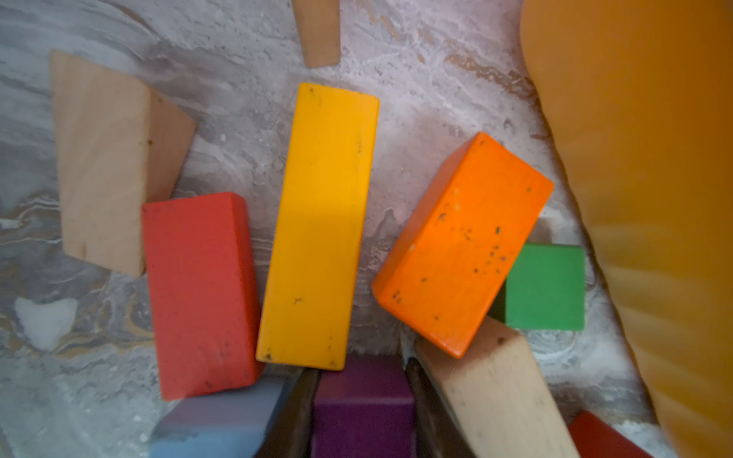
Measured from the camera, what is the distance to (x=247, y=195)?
0.101 metres

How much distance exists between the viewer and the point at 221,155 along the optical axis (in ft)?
0.332

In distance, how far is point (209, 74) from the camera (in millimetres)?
103

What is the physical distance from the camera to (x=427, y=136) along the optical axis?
0.354 ft

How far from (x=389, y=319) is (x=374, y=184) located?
0.051m

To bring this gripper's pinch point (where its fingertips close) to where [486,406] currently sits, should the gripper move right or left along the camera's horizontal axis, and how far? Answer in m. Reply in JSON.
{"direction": "right", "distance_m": 0.035}

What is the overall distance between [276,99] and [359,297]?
0.268 ft

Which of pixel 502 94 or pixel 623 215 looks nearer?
pixel 623 215

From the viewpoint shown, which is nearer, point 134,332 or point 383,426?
point 383,426

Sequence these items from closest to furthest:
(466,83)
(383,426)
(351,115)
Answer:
(383,426) < (351,115) < (466,83)

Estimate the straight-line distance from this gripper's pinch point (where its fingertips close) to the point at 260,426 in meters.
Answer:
0.038

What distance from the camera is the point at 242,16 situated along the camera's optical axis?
105 millimetres

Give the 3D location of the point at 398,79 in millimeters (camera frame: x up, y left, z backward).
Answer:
(57, -15, -108)

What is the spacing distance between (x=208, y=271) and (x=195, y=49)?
84 millimetres

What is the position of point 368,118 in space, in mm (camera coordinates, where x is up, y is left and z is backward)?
(35, -2, -91)

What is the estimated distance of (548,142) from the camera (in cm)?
11.1

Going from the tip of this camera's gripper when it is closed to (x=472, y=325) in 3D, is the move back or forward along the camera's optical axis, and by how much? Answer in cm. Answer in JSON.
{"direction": "back", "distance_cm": 2.0}

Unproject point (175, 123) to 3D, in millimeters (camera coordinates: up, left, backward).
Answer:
(33, 66, -90)

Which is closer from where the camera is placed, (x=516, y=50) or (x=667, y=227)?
(x=667, y=227)

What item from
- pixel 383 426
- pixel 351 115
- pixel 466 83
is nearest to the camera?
pixel 383 426

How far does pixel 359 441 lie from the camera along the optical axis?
7.0 centimetres

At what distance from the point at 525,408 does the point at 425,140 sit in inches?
3.61

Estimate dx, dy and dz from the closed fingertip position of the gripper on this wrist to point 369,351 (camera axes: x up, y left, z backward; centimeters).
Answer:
(0.4, -0.2, -0.6)

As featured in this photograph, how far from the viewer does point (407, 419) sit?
0.071m

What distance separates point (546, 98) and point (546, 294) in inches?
2.78

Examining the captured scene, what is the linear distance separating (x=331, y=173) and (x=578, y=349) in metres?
0.121

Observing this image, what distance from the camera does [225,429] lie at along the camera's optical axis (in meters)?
0.069
